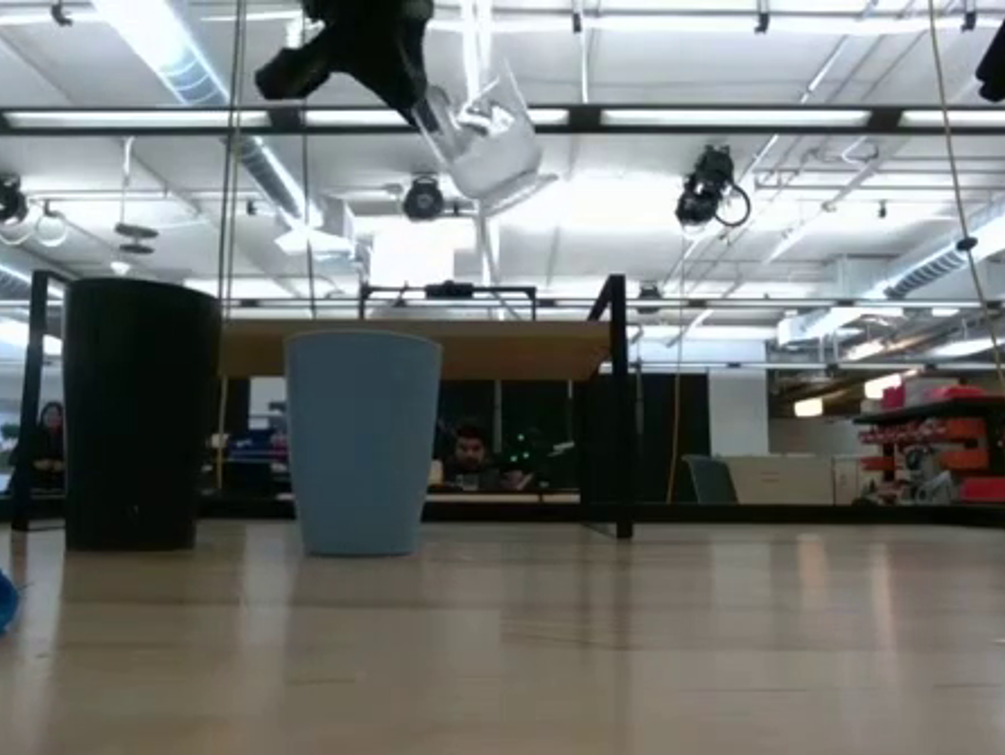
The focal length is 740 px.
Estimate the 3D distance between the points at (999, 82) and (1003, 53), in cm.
2.2
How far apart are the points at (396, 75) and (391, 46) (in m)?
0.02
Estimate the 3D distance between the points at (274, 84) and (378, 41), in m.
0.09
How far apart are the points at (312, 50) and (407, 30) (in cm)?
7.2
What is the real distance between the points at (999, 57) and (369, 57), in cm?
36.5
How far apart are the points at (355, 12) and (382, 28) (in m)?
0.03
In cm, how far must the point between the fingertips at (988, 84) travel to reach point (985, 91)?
0.7
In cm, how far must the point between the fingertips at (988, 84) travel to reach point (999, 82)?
0.9
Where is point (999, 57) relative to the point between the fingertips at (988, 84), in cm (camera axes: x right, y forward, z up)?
-0.4, -1.4, 0.7
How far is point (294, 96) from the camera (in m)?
0.55
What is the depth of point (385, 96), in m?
0.50
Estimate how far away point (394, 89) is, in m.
0.51
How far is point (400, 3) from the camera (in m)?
0.47
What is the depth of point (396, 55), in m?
0.48
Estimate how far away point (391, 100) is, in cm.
50.4
